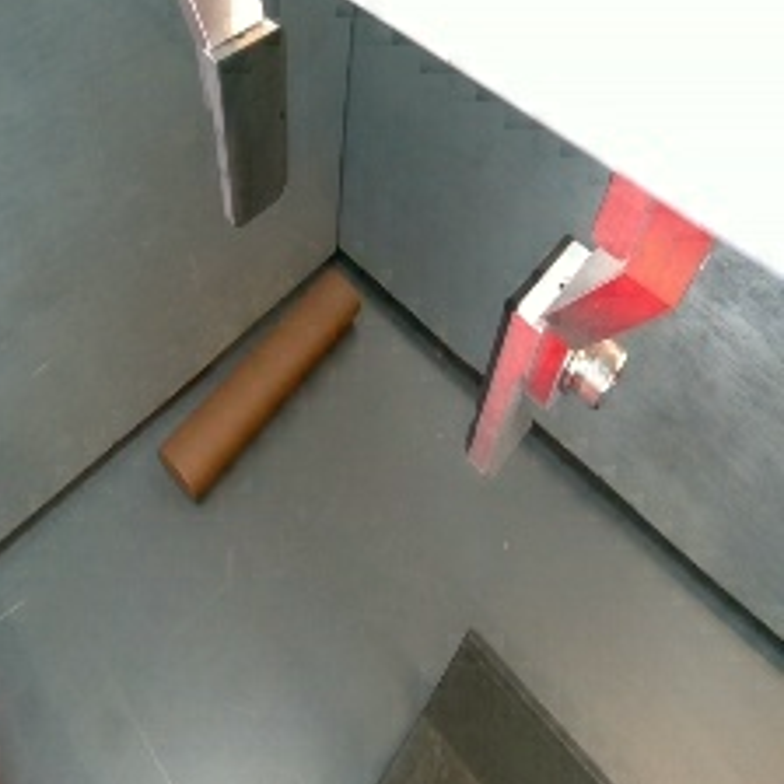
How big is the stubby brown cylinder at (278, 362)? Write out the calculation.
Real span: about 15.1 cm
Edge pixels: (176, 477), (349, 285)
Apparent span = sqrt((349 - 176)^2 + (477 - 285)^2) = 258 px
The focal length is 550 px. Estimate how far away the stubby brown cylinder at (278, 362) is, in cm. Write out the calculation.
Depth = focal length * real span / apparent span = 550 * 15.1 / 258 = 32.2 cm
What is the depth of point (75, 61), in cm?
31.1
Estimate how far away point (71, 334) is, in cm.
31.7
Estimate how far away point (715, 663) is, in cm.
27.9
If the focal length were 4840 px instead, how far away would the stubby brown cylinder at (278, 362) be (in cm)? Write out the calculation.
Depth = focal length * real span / apparent span = 4840 * 15.1 / 258 = 283.3 cm
